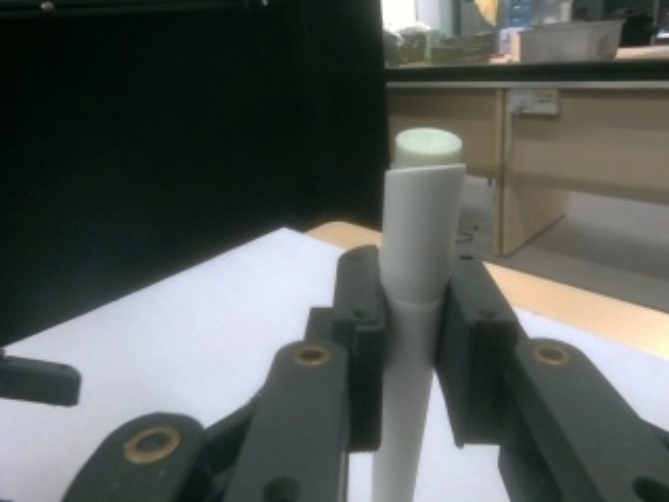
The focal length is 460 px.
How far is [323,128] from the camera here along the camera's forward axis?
1.435 meters

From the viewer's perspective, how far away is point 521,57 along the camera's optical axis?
1426mm

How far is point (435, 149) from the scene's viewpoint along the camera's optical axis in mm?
74

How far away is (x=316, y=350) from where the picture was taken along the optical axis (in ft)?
0.236

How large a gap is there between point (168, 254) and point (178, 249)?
0.094ft

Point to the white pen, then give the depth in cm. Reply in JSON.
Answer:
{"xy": [421, 272], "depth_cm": 8.1}

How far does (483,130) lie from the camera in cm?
167.7

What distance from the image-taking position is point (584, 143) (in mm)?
1473

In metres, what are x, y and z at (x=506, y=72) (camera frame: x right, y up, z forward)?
(0.467, 0.483, 1.196)

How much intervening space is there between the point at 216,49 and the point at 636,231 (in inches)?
75.47

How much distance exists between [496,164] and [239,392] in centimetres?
157.0

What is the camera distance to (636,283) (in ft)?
5.370

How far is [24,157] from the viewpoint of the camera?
91.9 centimetres

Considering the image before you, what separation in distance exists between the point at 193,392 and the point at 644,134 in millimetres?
1521

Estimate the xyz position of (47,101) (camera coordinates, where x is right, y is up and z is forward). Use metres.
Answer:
(-0.564, 0.294, 0.926)

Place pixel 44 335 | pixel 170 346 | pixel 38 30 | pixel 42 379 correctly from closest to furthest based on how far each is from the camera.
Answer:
pixel 42 379 < pixel 170 346 < pixel 44 335 < pixel 38 30

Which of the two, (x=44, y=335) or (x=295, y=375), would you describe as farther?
(x=44, y=335)

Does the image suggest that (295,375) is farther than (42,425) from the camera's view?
No
